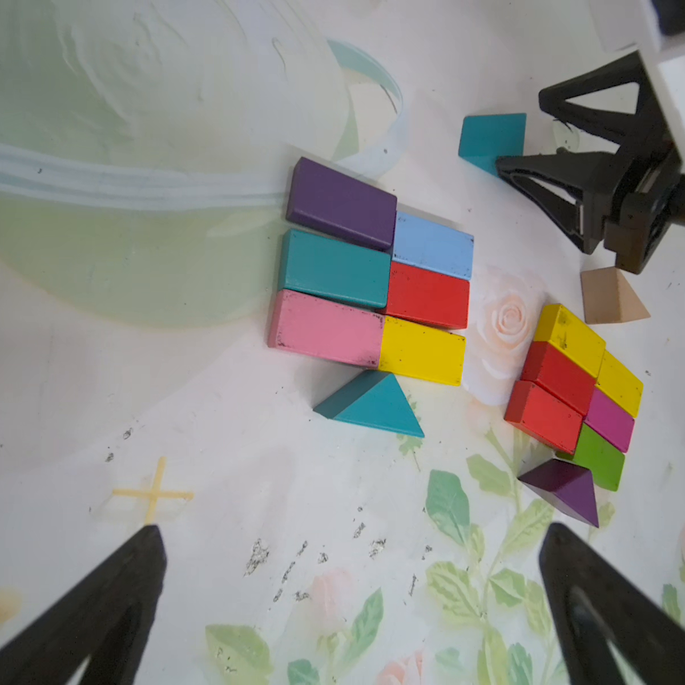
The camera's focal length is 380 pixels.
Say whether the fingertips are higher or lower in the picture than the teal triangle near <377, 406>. In the picture, the fingertips appear lower than the teal triangle near <377, 406>.
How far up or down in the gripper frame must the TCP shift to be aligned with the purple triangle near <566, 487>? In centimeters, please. Move the gripper 11.7 cm down.
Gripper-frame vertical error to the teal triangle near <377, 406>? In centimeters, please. You'd move 3.3 cm down.
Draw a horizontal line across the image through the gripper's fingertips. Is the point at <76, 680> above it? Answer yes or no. No.
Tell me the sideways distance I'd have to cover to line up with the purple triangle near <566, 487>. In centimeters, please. 14.1 cm right or so.
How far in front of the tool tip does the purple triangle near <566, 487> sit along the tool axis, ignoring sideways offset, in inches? About 4.9 in.
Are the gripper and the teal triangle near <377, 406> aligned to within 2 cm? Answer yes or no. no
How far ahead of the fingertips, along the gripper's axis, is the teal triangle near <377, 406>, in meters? Roughly 0.097 m ahead of the tips.
